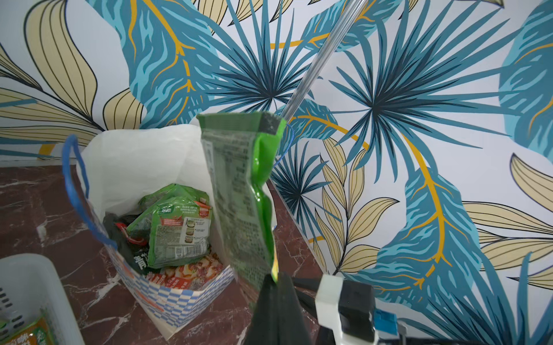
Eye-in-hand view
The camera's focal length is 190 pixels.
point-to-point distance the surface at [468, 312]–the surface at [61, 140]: 42 inches
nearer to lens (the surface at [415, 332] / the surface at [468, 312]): the surface at [468, 312]
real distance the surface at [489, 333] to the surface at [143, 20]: 40 inches
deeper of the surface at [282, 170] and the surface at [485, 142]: the surface at [282, 170]
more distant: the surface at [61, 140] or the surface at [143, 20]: the surface at [61, 140]
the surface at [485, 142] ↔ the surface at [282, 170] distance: 25 inches
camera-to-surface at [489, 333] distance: 18 inches
